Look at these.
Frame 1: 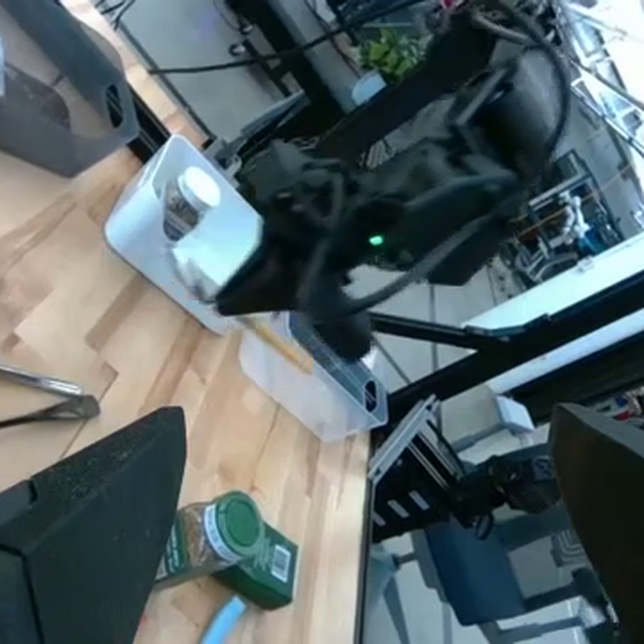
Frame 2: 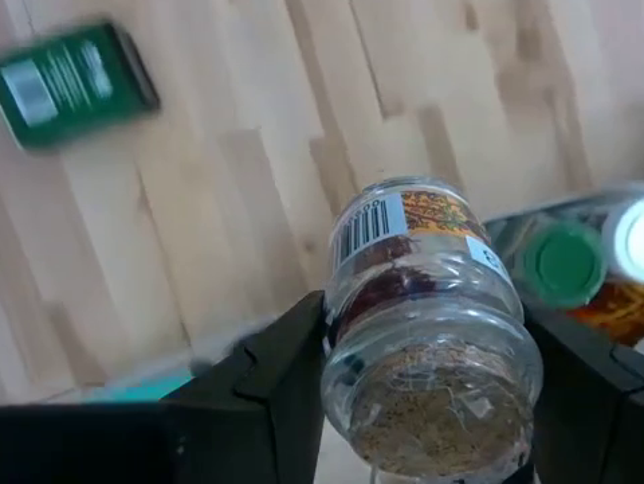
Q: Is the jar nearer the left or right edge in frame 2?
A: right
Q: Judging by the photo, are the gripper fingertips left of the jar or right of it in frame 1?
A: right
